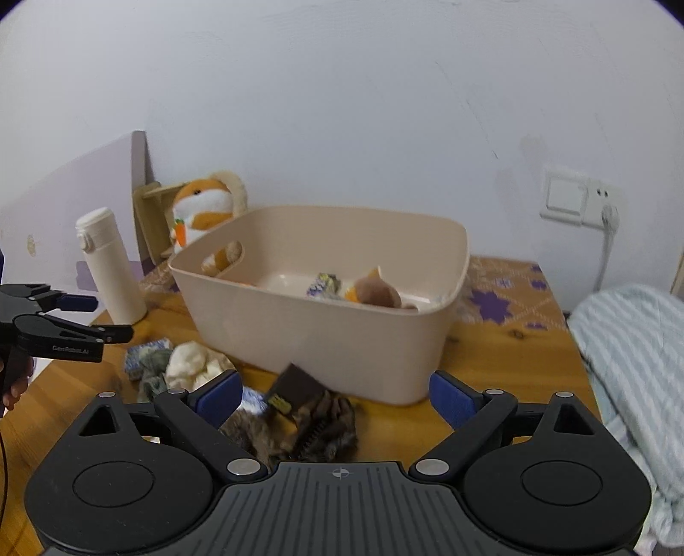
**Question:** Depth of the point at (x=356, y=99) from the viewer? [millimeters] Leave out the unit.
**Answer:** 438

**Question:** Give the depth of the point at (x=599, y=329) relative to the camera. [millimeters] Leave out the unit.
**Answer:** 334

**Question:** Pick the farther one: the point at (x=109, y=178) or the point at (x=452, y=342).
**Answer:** point at (x=109, y=178)

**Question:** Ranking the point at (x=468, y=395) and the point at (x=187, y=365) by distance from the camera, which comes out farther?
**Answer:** point at (x=187, y=365)

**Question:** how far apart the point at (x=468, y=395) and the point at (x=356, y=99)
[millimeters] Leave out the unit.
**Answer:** 491

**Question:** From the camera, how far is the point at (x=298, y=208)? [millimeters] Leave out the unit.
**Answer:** 428

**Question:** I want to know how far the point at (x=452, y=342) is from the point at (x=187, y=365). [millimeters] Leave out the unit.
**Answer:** 285

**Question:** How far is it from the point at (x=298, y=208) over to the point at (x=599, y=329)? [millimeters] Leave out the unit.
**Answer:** 458

